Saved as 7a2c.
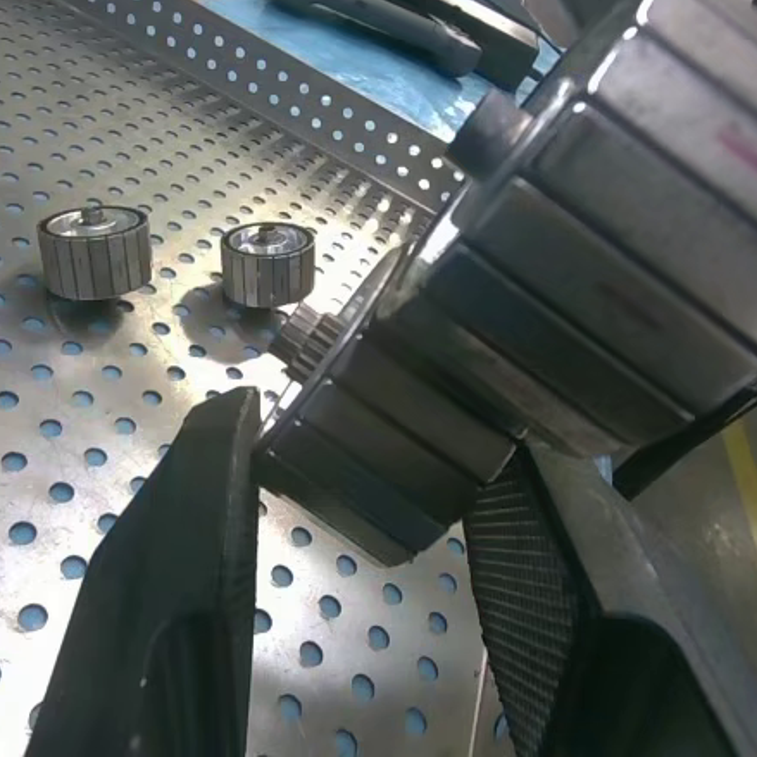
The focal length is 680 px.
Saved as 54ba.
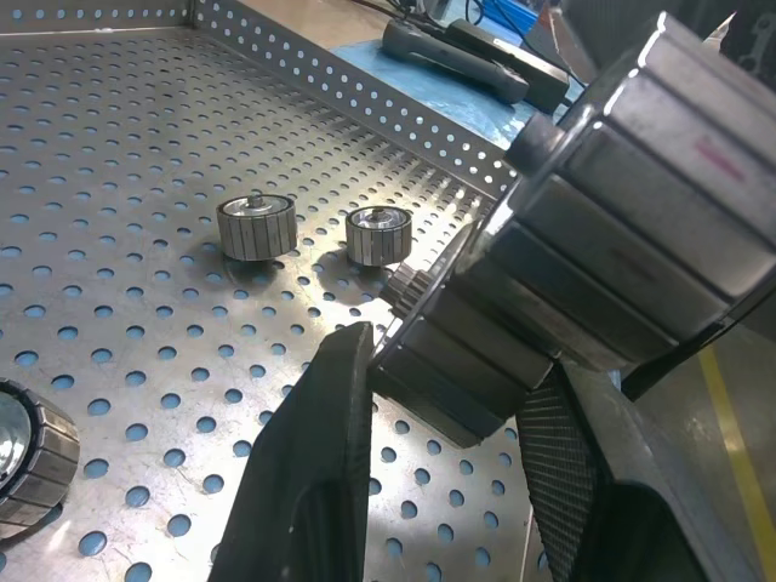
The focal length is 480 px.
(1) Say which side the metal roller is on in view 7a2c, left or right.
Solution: left
